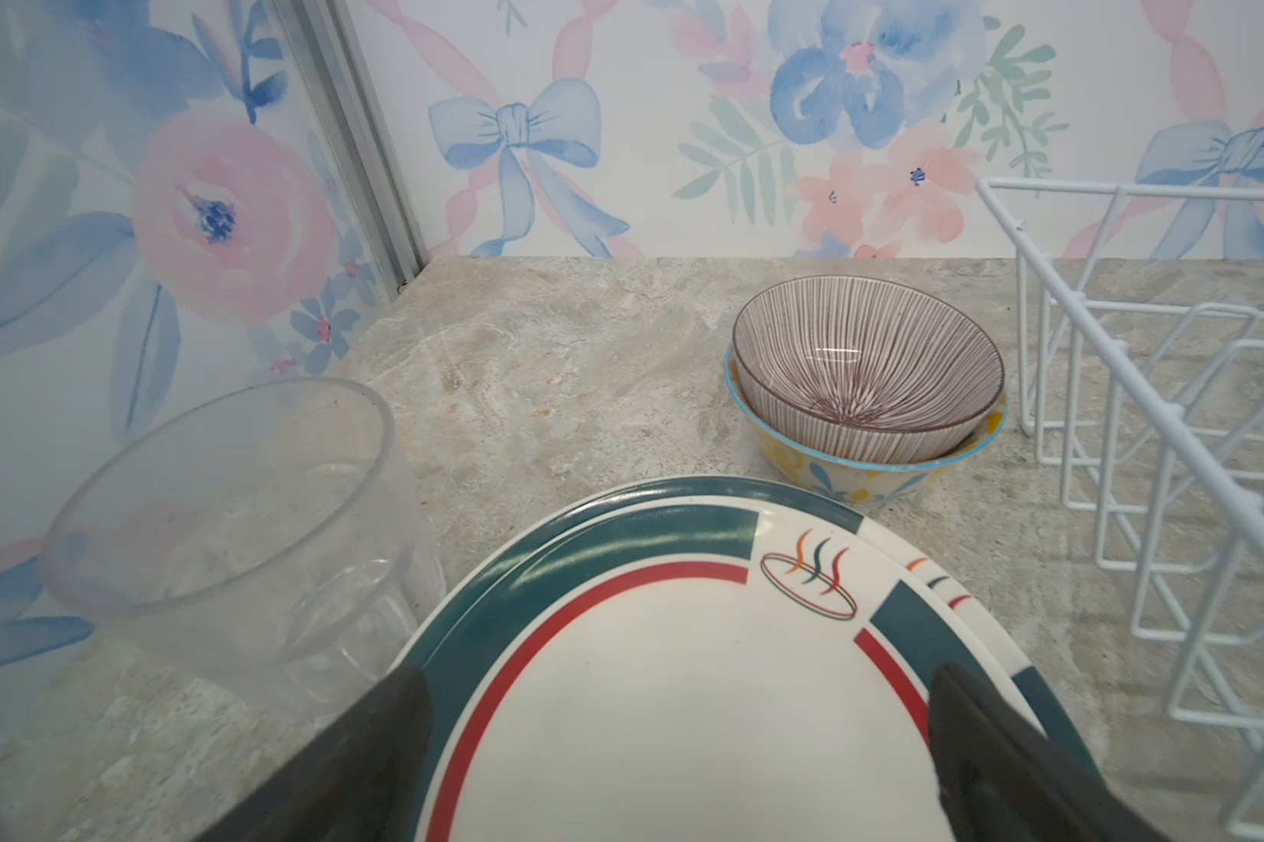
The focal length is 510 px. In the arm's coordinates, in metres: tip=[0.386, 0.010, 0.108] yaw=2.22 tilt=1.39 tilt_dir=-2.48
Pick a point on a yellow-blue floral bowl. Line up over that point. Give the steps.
Yellow-blue floral bowl: at (847, 472)
Going straight down, the gripper lands at: (686, 827)
Error right in the image ~ 0.065 m
Error up in the image ~ 0.097 m
Image right, in the arm's axes = (cos(yaw), sin(yaw)) = (cos(2.22), sin(2.22)) = (-0.605, 0.797)
Image up, in the arm's axes = (-sin(yaw), cos(yaw)) = (-0.797, -0.605)
Move = error right * image right + error up * image up = 0.065 * (-0.605, 0.797) + 0.097 * (-0.797, -0.605) = (-0.117, -0.007) m
Goal = tip + move = (0.386, 0.010) + (-0.117, -0.007) = (0.269, 0.003) m
Length of the move = sqrt((-0.117)**2 + (-0.007)**2) = 0.117 m
Lined up already (within 0.02 m)? 0.117 >= 0.02, so no
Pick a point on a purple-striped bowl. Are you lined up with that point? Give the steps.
Purple-striped bowl: at (862, 369)
Going straight down, the gripper lands at: (686, 827)
Error right in the image ~ 0.100 m
Error up in the image ~ 0.184 m
Image right, in the arm's axes = (cos(yaw), sin(yaw)) = (cos(2.22), sin(2.22)) = (-0.605, 0.797)
Image up, in the arm's axes = (-sin(yaw), cos(yaw)) = (-0.797, -0.605)
Move = error right * image right + error up * image up = 0.100 * (-0.605, 0.797) + 0.184 * (-0.797, -0.605) = (-0.207, -0.032) m
Goal = tip + move = (0.386, 0.010) + (-0.207, -0.032) = (0.179, -0.022) m
Length of the move = sqrt((-0.207)**2 + (-0.032)**2) = 0.209 m
Lined up (within 0.02 m)? 0.209 >= 0.02, so no
